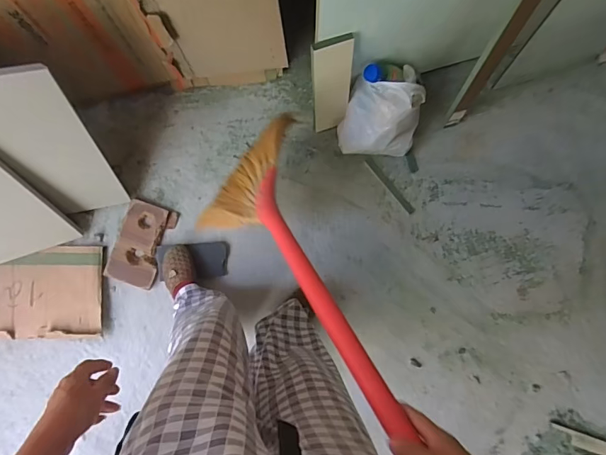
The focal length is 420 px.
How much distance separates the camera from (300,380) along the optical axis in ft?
2.445

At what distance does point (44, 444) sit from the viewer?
0.375m

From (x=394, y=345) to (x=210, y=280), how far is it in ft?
1.834

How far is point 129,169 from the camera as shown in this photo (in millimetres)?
1157

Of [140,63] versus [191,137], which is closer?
[140,63]

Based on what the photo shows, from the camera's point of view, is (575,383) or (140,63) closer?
(140,63)

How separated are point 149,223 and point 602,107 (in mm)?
1399

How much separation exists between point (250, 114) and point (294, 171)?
20.6 cm

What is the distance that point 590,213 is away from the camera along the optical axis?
1256 millimetres

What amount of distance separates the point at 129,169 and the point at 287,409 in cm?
80.4

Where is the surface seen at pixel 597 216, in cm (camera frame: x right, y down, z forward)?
(88.7, -3.3, 125.8)

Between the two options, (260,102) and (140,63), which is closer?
(140,63)

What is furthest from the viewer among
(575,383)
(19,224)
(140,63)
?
(575,383)

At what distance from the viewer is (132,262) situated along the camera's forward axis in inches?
44.59

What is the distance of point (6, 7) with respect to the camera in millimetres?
811

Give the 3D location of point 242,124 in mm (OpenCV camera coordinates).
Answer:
(-171, -291, 1181)

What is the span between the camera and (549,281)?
1228 millimetres

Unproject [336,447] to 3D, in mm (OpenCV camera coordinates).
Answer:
(43, 283, 539)

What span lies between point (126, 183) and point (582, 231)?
133.4cm

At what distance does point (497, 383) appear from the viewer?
1228mm

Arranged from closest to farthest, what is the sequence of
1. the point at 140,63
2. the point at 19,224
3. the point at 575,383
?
1. the point at 140,63
2. the point at 19,224
3. the point at 575,383

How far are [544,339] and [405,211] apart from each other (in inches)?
22.28

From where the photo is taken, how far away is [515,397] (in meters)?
1.245
